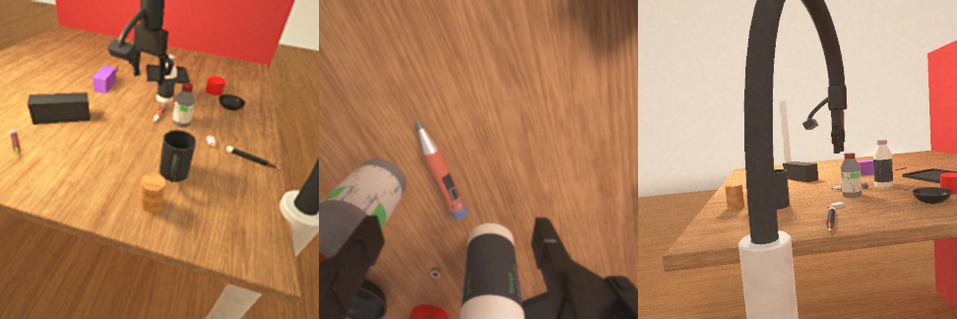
depth to the bowl @ column 368, row 302 (centimetres)	32.6
camera range to the marker @ column 442, row 175 (centimetres)	20.4
dist the marker @ column 442, row 175 to the spot at pixel column 634, row 220 (centimetres)	21.4
